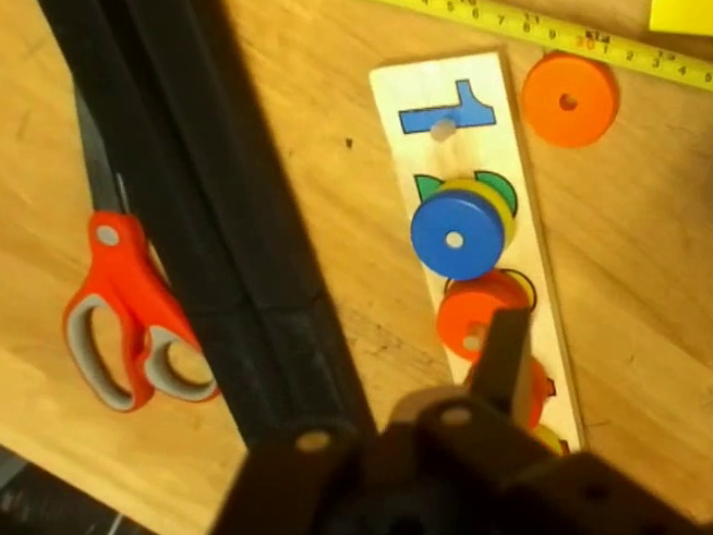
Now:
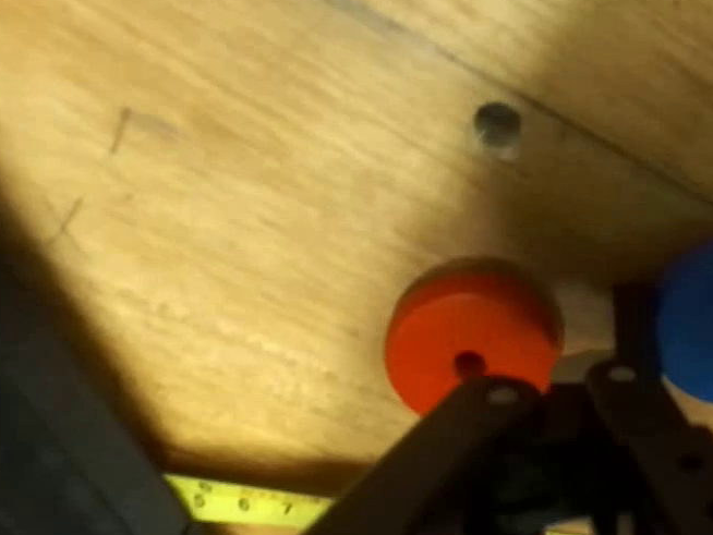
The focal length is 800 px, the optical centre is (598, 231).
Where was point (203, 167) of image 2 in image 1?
out of view
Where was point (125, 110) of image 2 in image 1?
out of view
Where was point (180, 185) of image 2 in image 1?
out of view
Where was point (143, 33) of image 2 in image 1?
out of view
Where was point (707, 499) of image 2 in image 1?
on the gripper
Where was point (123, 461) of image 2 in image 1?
out of view
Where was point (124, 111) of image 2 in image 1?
out of view
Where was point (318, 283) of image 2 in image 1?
out of view
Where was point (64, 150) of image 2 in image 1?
out of view
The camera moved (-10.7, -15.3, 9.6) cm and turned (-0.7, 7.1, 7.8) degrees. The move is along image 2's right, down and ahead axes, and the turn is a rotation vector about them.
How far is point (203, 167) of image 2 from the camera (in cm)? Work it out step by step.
Match in image 1: out of view, so can't triangulate
Depth ≈ 15.4 cm
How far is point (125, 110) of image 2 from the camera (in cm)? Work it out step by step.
Match in image 1: out of view, so can't triangulate
Depth ≈ 14.9 cm
